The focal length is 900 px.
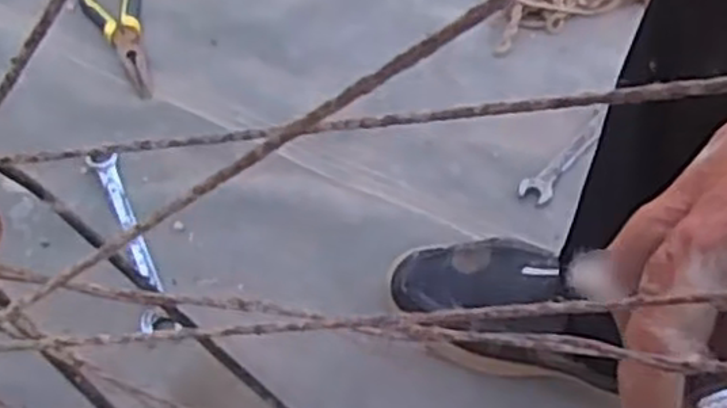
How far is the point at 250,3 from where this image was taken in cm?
90.5

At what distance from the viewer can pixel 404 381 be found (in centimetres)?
66.2

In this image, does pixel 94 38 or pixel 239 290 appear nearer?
pixel 239 290

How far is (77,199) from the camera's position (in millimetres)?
756

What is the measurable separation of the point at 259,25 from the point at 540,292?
1.315 feet

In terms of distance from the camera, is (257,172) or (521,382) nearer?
(521,382)

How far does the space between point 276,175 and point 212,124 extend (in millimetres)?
82

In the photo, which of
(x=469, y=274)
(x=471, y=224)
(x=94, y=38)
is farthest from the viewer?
(x=94, y=38)

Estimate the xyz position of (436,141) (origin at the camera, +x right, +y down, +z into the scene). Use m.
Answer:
(0.064, -0.055, 0.787)

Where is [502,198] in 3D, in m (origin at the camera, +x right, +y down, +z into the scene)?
(0.118, -0.005, 0.758)

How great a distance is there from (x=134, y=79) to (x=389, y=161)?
0.817 feet

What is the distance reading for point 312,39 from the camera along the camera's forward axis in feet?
2.84

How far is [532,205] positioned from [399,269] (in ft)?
0.45

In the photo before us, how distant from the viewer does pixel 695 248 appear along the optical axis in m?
0.22

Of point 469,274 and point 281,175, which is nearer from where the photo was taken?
point 469,274

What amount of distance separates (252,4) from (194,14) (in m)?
0.06

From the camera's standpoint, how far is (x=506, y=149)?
783 millimetres

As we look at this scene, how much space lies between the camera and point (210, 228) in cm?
74.0

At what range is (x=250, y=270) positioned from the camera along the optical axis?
727mm

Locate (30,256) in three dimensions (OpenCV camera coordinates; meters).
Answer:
(-0.274, 0.043, 0.742)

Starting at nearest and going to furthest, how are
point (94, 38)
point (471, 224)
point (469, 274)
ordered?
point (469, 274), point (471, 224), point (94, 38)

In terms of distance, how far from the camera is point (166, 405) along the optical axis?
66.5 centimetres

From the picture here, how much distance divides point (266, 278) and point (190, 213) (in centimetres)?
8.6
